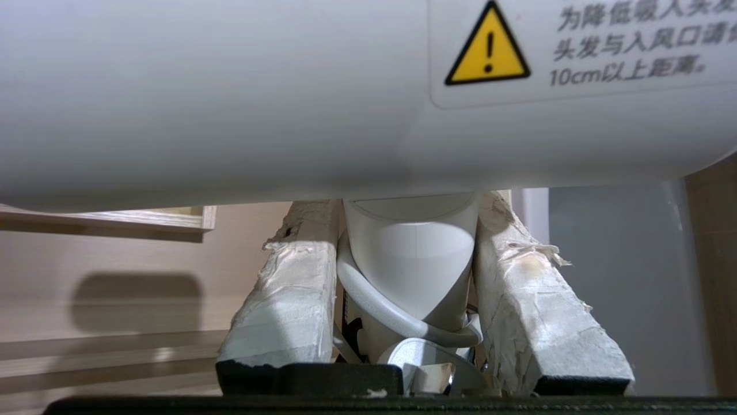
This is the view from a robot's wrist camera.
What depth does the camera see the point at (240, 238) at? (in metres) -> 0.660 metres
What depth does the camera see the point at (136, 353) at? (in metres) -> 0.534 metres
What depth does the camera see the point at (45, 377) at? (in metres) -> 0.467 metres
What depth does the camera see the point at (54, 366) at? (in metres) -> 0.478 metres
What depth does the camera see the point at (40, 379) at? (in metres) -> 0.464 metres
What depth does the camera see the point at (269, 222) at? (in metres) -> 0.695 metres
